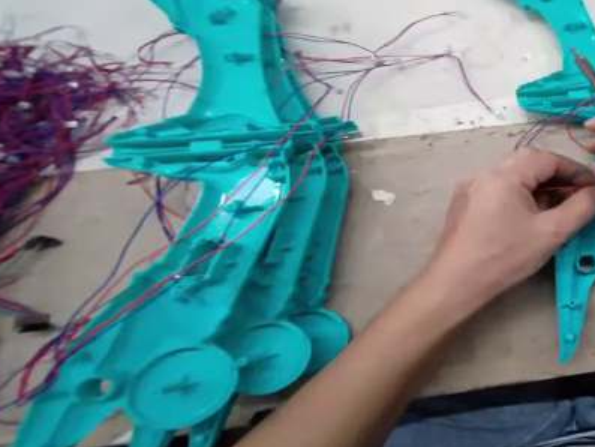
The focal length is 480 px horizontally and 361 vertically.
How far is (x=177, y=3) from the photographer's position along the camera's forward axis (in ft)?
1.218

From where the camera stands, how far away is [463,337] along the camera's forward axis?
299mm

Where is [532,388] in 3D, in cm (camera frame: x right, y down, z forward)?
(16.1, 16.9, 35.7)

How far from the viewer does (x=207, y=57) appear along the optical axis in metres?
0.344

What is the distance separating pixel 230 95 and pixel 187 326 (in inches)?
6.52

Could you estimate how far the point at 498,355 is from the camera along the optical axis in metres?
0.284

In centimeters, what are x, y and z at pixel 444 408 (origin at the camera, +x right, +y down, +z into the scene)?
(10.3, 18.4, 38.9)

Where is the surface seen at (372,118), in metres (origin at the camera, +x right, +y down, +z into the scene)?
(0.042, -0.094, 0.353)

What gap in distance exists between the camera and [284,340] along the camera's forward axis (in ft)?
1.026

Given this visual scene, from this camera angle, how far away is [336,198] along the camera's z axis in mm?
334

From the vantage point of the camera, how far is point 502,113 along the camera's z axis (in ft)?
1.027

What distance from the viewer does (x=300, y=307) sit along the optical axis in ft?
1.078

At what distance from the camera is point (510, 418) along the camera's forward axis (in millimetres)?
366
